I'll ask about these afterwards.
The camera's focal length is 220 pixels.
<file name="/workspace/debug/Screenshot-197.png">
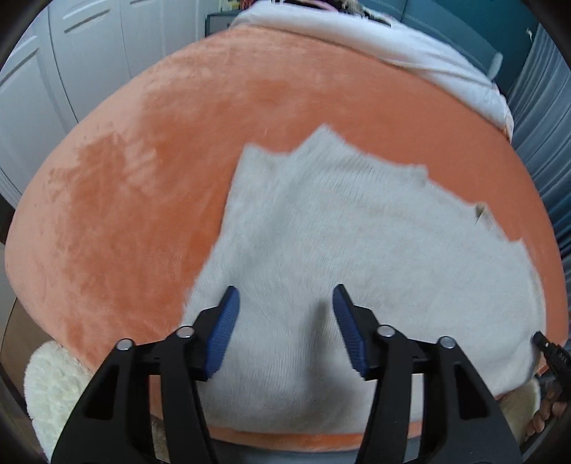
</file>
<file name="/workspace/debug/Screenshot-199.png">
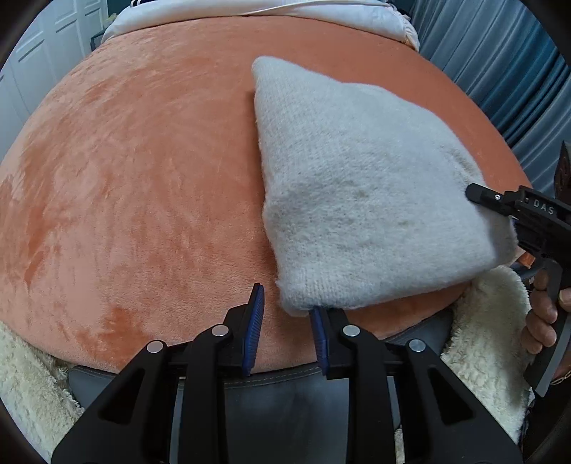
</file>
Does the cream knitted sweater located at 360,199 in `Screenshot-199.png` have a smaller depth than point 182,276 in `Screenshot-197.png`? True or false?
true
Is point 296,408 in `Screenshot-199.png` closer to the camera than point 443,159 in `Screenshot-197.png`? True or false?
true
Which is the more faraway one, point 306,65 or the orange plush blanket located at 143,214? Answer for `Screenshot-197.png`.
point 306,65
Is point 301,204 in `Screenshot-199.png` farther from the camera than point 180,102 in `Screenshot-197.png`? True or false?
false
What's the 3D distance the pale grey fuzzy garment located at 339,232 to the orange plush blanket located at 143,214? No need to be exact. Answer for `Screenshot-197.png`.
16 centimetres
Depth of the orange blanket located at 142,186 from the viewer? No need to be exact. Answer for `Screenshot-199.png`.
16 centimetres
